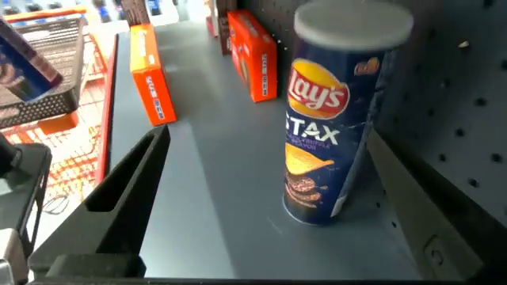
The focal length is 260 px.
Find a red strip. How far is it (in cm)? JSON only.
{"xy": [103, 167], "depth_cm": 36.9}
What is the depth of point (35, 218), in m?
0.442
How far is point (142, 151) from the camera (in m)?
0.105
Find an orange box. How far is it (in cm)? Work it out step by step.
Position in the image: (146, 68)
Endpoints: (134, 78), (163, 71)
Span in pixels = sqrt((163 - 134)^2 + (78 - 71)^2) = 30 px
Physical span ≈ 4.1 cm
Depth = focal length * physical span / span in pixels = 260 * 4.1 / 30 = 35.5 cm
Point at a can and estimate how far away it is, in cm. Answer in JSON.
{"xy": [352, 32], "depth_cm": 16.4}
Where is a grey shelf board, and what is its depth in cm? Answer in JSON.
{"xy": [224, 233], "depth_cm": 29.7}
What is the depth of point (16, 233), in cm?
39.5
